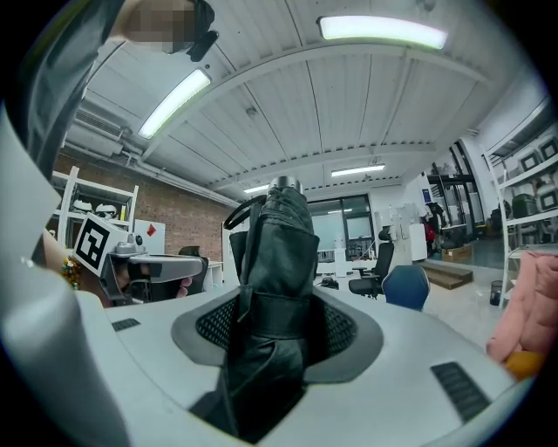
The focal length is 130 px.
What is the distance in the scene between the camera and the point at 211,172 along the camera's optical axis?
301.1 centimetres

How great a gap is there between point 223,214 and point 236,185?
1.13 metres

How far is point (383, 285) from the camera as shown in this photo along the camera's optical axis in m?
1.03

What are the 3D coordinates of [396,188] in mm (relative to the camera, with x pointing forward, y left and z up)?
(3536, -4040, 1184)

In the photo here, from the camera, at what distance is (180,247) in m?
2.69

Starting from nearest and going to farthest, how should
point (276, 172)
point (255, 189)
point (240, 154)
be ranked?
1. point (240, 154)
2. point (276, 172)
3. point (255, 189)

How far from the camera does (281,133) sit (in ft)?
6.58

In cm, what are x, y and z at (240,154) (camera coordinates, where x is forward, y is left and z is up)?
(248.1, 77.2, 141.2)

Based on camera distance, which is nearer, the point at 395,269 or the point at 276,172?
the point at 395,269

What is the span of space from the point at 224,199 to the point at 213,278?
229.6 cm

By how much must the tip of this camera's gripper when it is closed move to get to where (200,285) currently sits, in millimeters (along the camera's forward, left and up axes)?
(1220, 887, -681)

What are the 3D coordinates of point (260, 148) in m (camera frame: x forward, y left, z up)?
(2.375, 0.343, 1.447)

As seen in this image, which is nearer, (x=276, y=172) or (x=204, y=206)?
(x=276, y=172)

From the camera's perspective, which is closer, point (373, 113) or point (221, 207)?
point (373, 113)

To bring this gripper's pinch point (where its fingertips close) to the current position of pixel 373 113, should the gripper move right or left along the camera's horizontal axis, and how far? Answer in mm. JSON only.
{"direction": "right", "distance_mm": 1505}

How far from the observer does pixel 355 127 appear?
1.78m

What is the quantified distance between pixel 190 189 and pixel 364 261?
5300 mm

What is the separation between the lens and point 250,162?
2.82 m

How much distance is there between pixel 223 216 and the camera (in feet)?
14.04

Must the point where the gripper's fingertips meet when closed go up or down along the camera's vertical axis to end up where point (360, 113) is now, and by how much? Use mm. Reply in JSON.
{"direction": "up", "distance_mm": 1736}

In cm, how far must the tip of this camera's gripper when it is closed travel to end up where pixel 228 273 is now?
426.3

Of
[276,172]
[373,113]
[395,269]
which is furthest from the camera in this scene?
[276,172]

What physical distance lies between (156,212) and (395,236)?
600.7 centimetres

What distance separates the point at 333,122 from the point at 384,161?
207.0 cm

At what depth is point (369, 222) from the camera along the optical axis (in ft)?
13.18

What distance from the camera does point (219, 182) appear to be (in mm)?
3471

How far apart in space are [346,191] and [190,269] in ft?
15.79
